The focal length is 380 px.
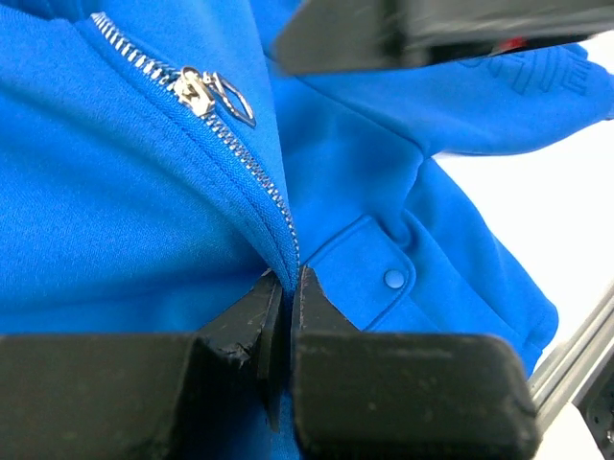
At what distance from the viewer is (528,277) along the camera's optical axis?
0.32m

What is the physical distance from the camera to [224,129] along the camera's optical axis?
10.5cm

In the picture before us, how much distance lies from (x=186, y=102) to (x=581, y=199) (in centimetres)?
50.5

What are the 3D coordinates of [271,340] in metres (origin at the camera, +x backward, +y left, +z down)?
(-0.082, 0.008, 0.023)

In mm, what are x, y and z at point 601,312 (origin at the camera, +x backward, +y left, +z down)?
(-420, -332, 90)

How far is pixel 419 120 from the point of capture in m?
0.30

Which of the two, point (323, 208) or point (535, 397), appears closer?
point (323, 208)

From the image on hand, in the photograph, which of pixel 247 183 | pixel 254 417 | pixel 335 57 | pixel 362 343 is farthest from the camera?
pixel 335 57

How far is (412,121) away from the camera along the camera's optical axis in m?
0.30

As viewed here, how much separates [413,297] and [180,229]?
0.19 m

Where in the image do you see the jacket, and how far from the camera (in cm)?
(115, 211), 13.2 cm

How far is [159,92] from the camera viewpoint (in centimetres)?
10.4

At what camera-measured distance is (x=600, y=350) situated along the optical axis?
0.40 meters

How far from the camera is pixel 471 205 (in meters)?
0.31

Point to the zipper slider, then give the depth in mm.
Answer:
(197,93), 105 mm

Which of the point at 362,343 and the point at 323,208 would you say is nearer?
the point at 362,343

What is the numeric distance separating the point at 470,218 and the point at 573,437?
234mm

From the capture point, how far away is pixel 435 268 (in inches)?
11.14

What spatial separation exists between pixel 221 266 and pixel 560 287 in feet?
1.30

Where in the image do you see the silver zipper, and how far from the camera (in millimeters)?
(251, 163), 106 millimeters

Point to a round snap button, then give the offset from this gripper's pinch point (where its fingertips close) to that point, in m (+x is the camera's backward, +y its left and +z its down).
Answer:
[393, 279], offset (-0.118, -0.068, 0.016)
